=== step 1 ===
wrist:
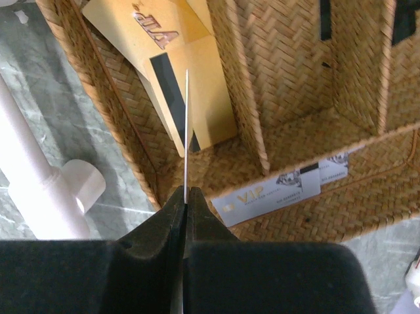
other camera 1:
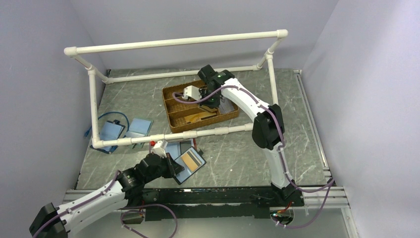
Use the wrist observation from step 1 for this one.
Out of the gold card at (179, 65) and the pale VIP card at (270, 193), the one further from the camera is the pale VIP card.
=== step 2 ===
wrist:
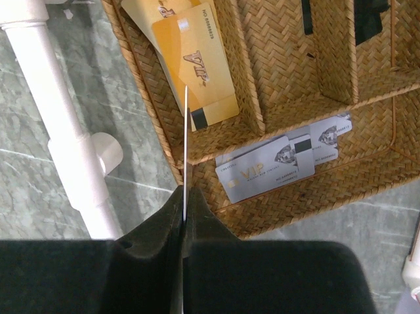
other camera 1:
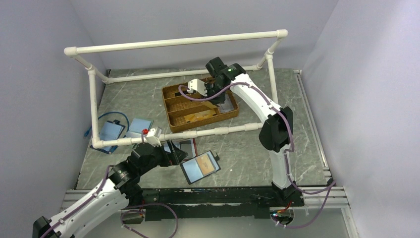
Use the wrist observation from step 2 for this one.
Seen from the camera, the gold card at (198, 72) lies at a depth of 26.3 centimetres.
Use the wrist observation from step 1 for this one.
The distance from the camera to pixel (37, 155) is 17.3 centimetres.
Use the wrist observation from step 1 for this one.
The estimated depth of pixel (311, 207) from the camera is 29.7 centimetres.
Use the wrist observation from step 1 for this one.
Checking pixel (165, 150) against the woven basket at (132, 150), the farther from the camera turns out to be pixel (165, 150).
